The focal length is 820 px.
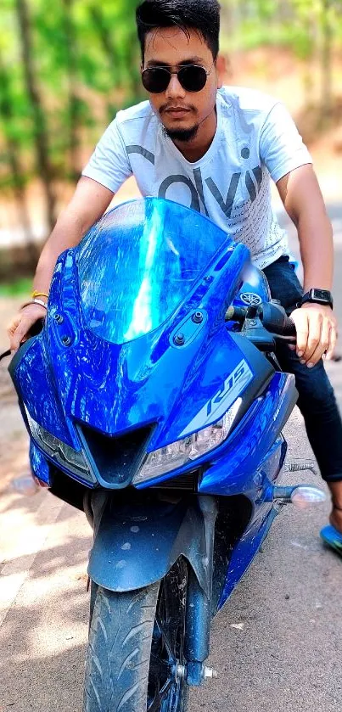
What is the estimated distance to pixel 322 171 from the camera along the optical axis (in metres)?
24.4

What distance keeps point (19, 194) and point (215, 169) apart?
43.7ft

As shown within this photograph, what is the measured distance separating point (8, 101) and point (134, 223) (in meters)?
12.8

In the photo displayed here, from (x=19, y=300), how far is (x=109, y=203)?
8.26 metres

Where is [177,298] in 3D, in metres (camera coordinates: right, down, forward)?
(0.02, -0.14, 2.00)

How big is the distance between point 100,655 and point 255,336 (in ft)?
2.76

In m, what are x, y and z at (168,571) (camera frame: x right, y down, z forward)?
(-0.01, 0.51, 1.92)

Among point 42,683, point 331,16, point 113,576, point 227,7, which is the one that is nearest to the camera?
point 113,576

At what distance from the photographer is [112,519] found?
6.52ft

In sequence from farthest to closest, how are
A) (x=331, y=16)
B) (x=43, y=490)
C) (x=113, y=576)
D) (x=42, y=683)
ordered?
1. (x=331, y=16)
2. (x=43, y=490)
3. (x=42, y=683)
4. (x=113, y=576)

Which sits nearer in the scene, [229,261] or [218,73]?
[229,261]

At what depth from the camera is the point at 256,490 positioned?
85.7 inches

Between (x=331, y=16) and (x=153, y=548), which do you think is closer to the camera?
(x=153, y=548)

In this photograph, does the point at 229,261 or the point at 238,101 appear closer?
the point at 229,261

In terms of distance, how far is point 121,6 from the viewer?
16.0 m

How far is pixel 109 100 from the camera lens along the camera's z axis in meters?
16.9

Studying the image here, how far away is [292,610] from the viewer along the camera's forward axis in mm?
3043

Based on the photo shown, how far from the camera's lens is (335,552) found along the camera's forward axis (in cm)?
343

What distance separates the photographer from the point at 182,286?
2.04 m

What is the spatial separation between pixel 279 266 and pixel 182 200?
49cm

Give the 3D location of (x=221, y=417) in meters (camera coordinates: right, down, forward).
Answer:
(0.12, 0.14, 1.85)

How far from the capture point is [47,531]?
3785 mm

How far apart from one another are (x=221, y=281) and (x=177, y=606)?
87 centimetres
